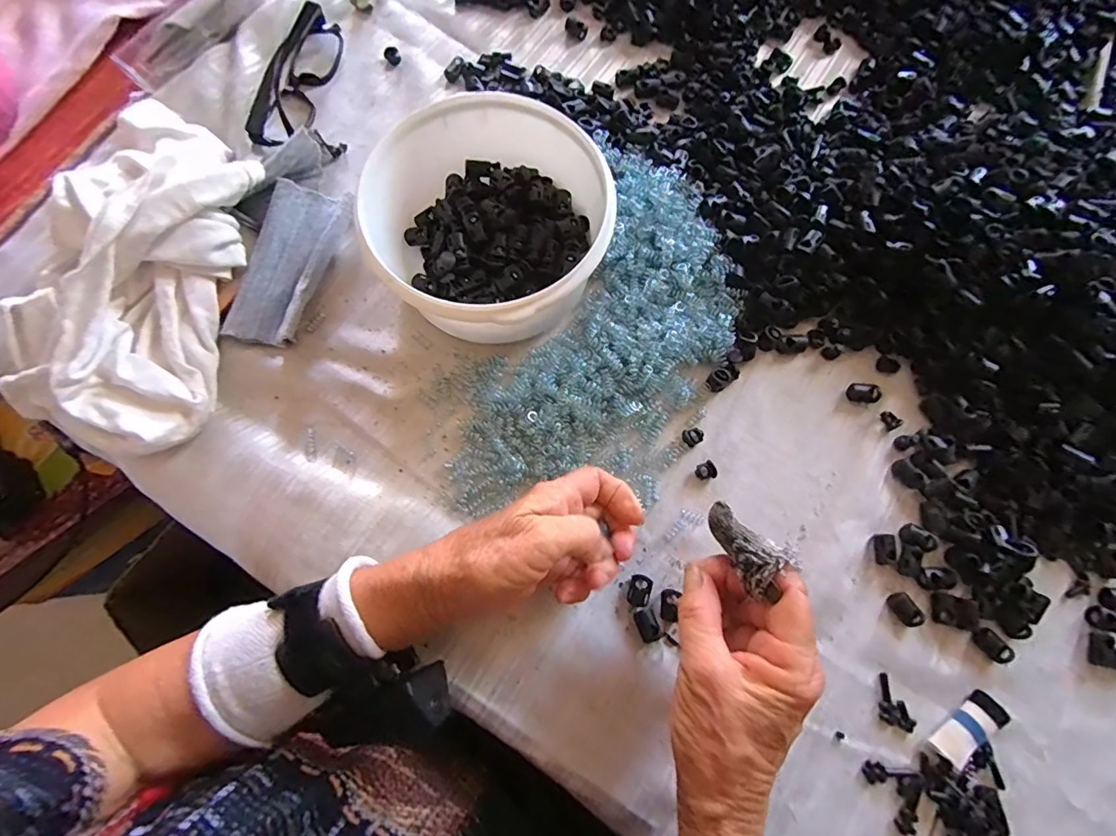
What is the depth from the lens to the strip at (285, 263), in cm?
35.6
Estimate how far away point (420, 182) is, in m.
0.298
